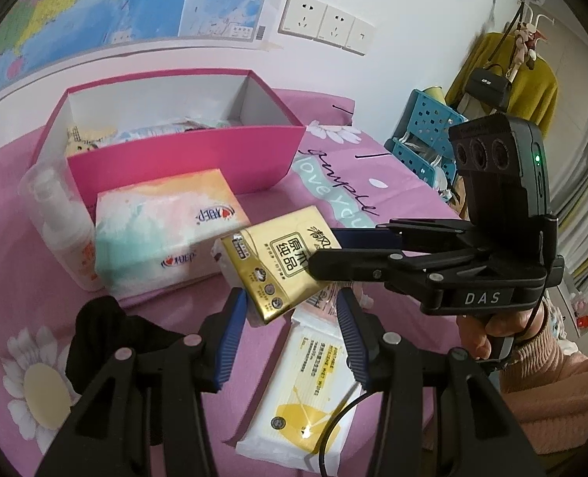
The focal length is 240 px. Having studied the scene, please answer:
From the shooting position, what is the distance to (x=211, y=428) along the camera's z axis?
122 millimetres

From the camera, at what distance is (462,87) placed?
73.0cm

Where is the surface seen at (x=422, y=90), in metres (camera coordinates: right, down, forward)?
(0.484, -0.550, 0.674)

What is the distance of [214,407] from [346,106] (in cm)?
63.0

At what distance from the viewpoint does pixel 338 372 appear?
16.8cm

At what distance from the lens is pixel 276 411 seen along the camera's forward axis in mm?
139

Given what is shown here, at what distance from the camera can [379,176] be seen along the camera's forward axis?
1.323ft

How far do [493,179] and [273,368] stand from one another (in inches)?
8.06

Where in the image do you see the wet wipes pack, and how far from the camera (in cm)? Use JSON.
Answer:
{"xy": [311, 386], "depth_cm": 15.6}

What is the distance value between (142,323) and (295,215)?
0.12m

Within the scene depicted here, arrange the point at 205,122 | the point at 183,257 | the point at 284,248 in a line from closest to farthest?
the point at 284,248, the point at 183,257, the point at 205,122

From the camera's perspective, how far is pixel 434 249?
0.527 feet

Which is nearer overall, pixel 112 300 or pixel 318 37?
pixel 112 300

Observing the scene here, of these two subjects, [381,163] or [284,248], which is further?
[381,163]

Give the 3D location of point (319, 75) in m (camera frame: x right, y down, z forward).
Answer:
(0.058, -0.359, 0.439)

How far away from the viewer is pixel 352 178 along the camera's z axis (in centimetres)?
37.0

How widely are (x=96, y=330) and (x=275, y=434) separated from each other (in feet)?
0.45

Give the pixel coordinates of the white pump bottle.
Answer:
(62, 231)

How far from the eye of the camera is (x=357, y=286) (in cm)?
23.3

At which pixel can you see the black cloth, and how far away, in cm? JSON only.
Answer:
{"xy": [105, 339], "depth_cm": 10.0}
